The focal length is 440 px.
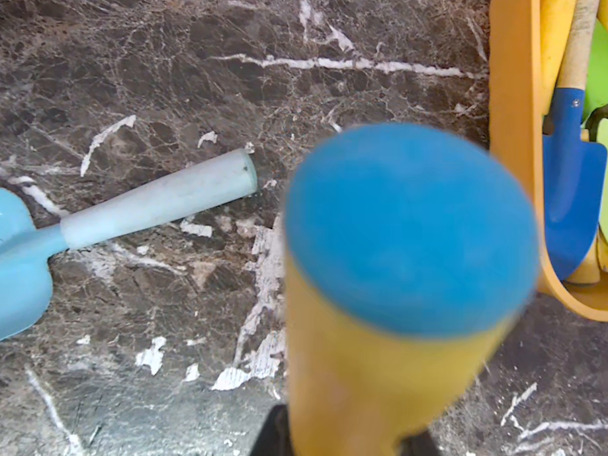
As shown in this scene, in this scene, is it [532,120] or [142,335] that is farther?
[142,335]

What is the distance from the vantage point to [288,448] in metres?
0.08

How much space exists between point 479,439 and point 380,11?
0.28 metres

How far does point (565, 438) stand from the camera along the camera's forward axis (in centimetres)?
32.2

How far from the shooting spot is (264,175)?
0.28 metres

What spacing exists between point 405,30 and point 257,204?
0.506 ft

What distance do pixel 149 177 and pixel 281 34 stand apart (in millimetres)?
117

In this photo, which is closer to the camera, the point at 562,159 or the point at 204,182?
the point at 204,182

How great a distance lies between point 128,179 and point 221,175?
5.9cm

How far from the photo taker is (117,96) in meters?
0.26

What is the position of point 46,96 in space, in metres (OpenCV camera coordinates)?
(-0.142, -0.070, 0.255)

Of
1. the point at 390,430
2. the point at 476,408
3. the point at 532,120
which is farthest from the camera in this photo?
the point at 476,408

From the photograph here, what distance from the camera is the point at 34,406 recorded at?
0.845 ft

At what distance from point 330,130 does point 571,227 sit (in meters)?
0.17

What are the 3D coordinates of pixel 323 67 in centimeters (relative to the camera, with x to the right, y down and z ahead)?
(1.3, -10.0, 28.5)

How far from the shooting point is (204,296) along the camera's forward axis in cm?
27.3

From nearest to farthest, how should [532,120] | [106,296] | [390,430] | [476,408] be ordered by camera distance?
[390,430]
[532,120]
[106,296]
[476,408]

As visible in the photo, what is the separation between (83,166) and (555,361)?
33.5cm

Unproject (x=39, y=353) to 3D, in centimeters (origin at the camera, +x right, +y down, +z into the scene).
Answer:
(-13.8, 6.0, 25.8)

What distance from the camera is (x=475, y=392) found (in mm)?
307

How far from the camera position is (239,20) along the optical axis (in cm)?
27.4

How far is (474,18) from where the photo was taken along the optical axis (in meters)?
0.31
